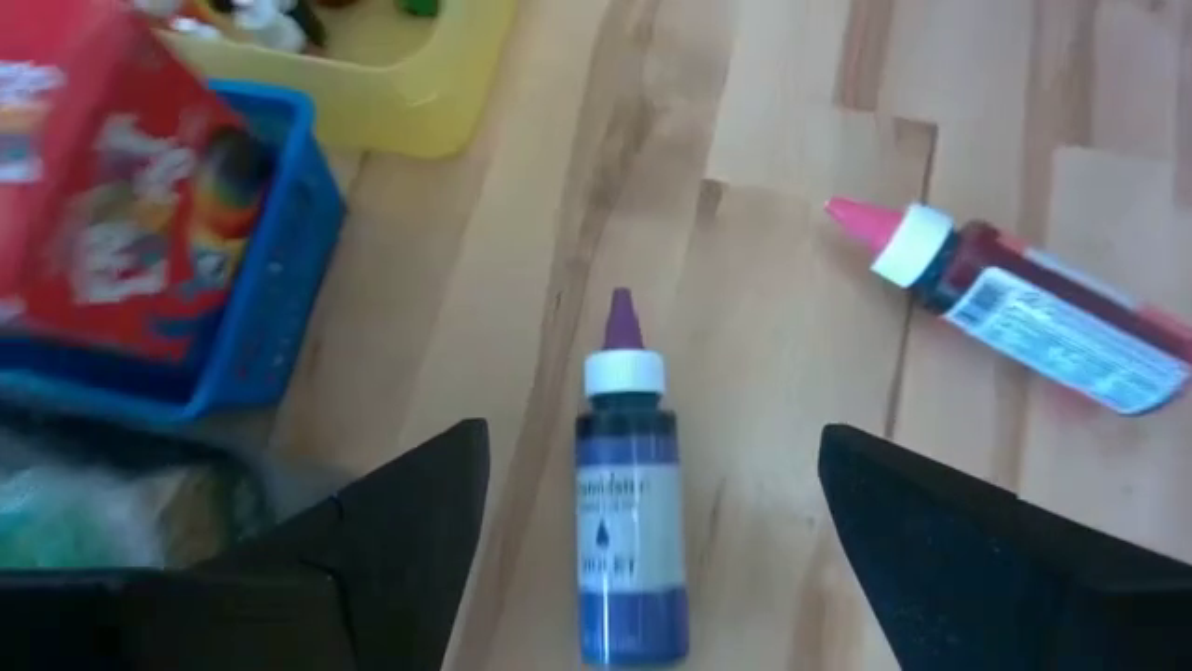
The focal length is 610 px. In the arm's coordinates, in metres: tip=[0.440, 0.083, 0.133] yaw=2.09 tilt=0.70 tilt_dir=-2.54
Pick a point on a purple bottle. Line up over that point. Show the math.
Purple bottle: at (621, 504)
Going straight down, the gripper lands at: (653, 494)
Error right in the image ≈ -0.010 m
Error up in the image ≈ -0.003 m
Image right, in the arm's axes = (cos(yaw), sin(yaw)) = (cos(2.09), sin(2.09)) = (-0.496, 0.868)
Image up, in the arm's axes = (-sin(yaw), cos(yaw)) = (-0.868, -0.496)
Move = error right × image right + error up × image up = -0.010 × (-0.496, 0.868) + (-0.003) × (-0.868, -0.496) = (0.008, -0.007) m
Goal = tip + move = (0.440, 0.083) + (0.008, -0.007) = (0.448, 0.076) m
Distance to move = √(0.008² + (-0.007)²) = 0.011 m
Already lined up (within 0.02 m)? 0.011 < 0.02, so yes
